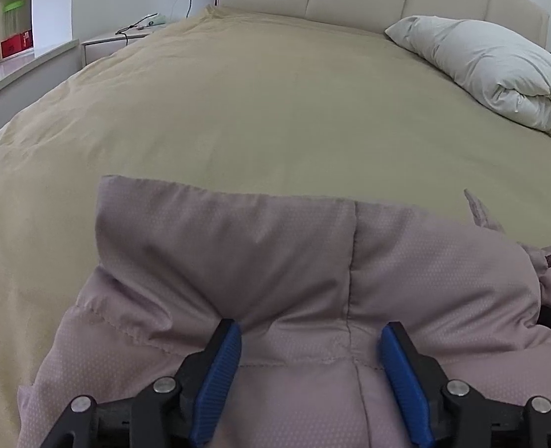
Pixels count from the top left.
From the viewpoint of this photo, the spot at (x=61, y=256) is 14.8 cm away.
Between the spot at (x=394, y=148) and the spot at (x=343, y=297), the lens is nearest to the spot at (x=343, y=297).
The range from the camera to the spot at (x=354, y=40) is 87.7 cm.
